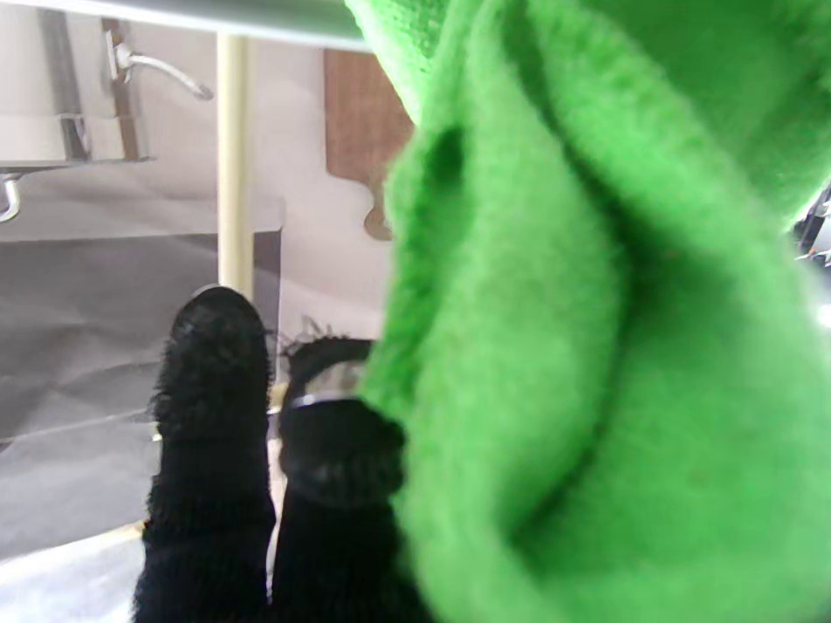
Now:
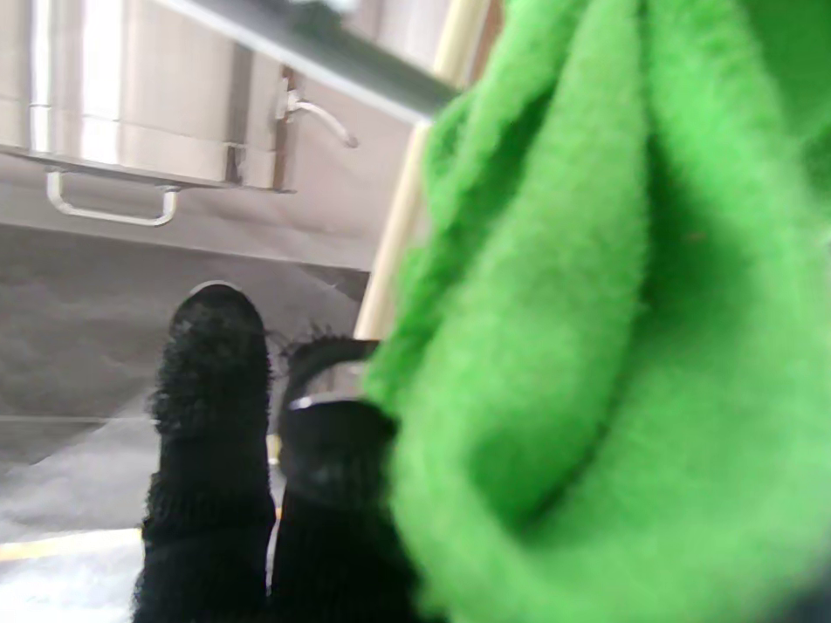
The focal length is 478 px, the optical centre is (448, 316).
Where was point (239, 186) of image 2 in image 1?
[88, 161]
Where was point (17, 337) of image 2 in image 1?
out of view
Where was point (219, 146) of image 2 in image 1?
[51, 120]
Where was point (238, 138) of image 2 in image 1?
[72, 107]
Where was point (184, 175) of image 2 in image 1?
[20, 160]
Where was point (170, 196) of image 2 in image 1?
[11, 186]
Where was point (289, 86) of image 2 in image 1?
[115, 40]
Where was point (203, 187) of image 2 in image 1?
[46, 169]
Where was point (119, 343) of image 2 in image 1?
[0, 356]
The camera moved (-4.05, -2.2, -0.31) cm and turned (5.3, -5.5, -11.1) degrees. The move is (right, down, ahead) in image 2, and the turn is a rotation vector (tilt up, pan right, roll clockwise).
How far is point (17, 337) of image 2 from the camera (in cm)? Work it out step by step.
Same point in image 1: out of view, so can't triangulate
Estimated depth ≈ 39.8 cm
